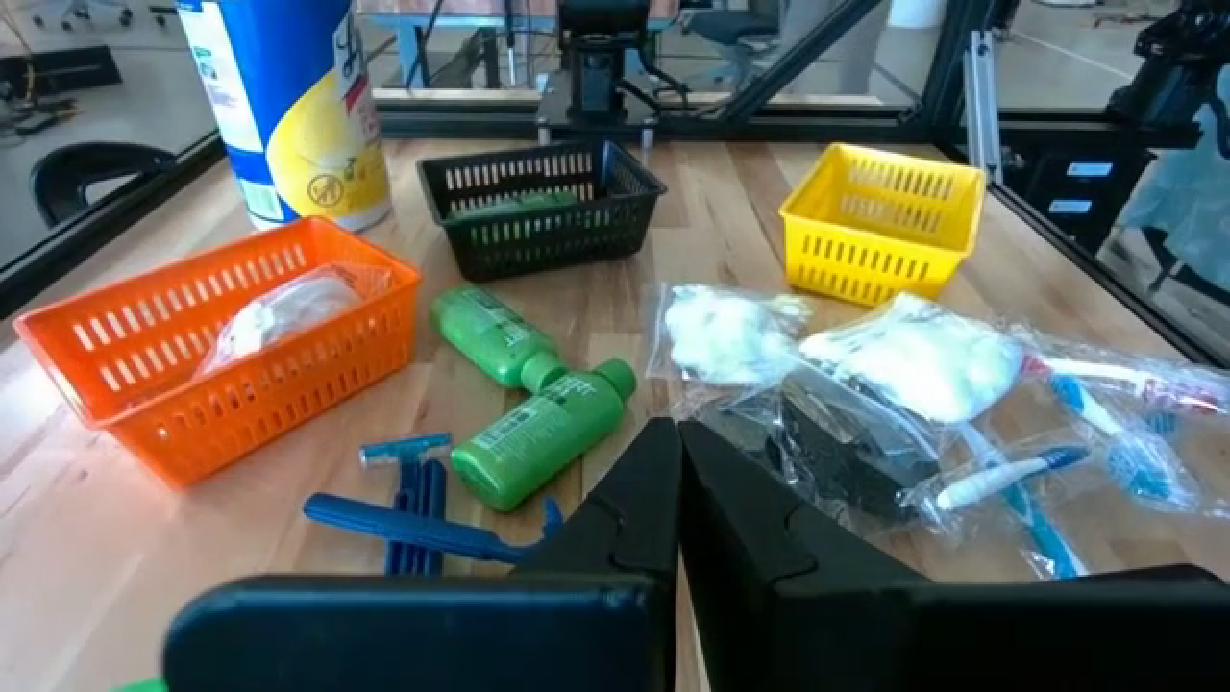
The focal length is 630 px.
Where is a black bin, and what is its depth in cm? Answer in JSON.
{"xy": [514, 243], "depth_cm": 41.8}
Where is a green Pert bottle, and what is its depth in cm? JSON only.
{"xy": [562, 421], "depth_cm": 29.0}
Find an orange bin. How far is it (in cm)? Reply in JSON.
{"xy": [122, 339], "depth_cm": 31.9}
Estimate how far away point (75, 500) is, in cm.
27.6
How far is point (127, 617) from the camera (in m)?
0.23
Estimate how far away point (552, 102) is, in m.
0.68
